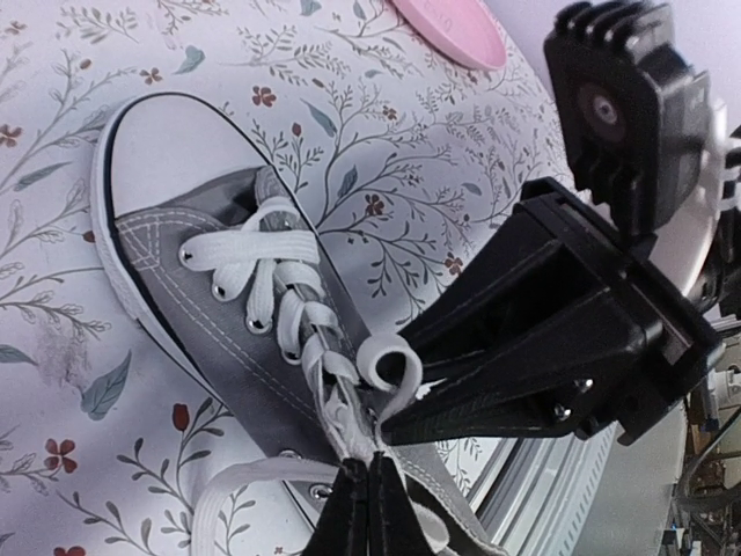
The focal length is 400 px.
Query: what in-plane offset gets the end effector aligned with the grey canvas sneaker at (217, 263) in the wrist cam view
[cm] Answer in JSON. Count right and down as positive.
Result: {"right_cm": -4.8, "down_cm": -3.9}
Query: In the approach direction, what's the distance between the fingertips and the grey canvas sneaker at (217, 263) in cm? Answer in JSON.
Result: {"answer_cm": 4.6}
